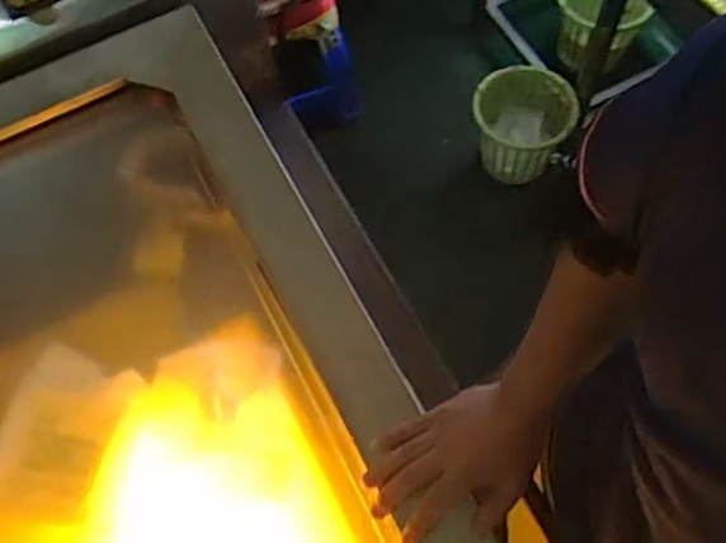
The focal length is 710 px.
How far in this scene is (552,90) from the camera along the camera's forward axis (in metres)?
1.823

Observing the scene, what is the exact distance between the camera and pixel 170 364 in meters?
0.921

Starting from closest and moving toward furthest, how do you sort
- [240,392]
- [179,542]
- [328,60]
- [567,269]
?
[567,269] < [179,542] < [240,392] < [328,60]

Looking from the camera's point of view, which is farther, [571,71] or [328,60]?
[571,71]

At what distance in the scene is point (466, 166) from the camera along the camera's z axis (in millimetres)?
2008

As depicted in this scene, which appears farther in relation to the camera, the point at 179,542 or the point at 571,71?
the point at 571,71

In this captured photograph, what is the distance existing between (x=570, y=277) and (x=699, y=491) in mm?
302

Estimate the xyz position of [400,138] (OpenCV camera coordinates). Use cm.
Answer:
(10.3, -36.6, 195.6)

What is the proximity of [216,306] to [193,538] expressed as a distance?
0.359 m

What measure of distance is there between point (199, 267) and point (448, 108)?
3.652 feet

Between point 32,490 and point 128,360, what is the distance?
0.227m

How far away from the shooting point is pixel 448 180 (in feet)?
6.565

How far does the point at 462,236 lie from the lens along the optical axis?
2052 mm

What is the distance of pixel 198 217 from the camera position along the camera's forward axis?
1.008m

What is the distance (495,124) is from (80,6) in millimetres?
1153

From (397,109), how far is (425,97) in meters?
0.084

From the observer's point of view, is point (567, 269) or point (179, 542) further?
point (179, 542)

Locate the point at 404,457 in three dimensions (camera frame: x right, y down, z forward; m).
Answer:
(0.037, 0.168, 0.639)

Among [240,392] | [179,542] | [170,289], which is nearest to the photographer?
[179,542]

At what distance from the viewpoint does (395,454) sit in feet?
2.111

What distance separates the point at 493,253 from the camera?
208.3 centimetres

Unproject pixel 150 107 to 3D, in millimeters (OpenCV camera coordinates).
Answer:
(-276, -213, 921)

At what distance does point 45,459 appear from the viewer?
88.5 centimetres
